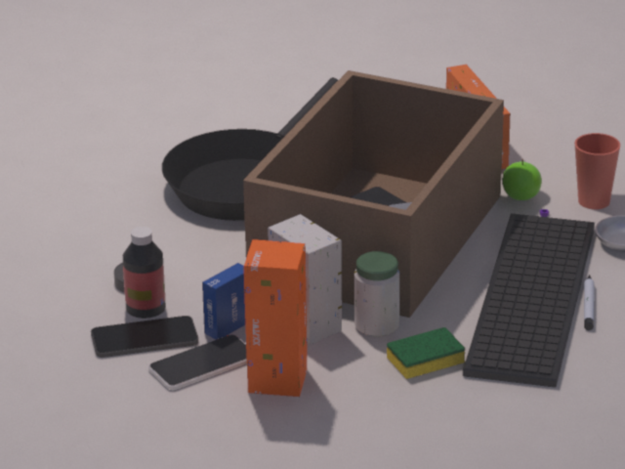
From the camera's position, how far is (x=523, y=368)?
3.110m

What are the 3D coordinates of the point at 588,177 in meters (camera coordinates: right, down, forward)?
(0.424, -0.088, 3.475)

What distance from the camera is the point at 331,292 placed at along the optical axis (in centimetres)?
317.6

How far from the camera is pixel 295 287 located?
299.3 centimetres

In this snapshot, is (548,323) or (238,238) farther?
(238,238)

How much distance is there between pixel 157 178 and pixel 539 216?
0.615 metres

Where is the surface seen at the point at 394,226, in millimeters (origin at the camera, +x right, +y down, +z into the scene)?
(115, -12, 3183)

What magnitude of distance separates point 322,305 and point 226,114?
0.703 meters

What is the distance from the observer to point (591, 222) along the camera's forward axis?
344.7 cm

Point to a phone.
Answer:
[200, 362]

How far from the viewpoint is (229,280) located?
3.176 meters

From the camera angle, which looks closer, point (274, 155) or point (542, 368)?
point (542, 368)

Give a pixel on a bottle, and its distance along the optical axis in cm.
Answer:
(144, 276), 322.1 cm

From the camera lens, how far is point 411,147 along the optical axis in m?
3.556

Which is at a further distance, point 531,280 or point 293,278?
point 531,280

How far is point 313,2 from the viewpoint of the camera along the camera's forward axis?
13.665 feet

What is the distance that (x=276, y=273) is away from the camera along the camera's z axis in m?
2.986

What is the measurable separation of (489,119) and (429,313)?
1.112 ft

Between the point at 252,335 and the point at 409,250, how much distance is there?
288 mm
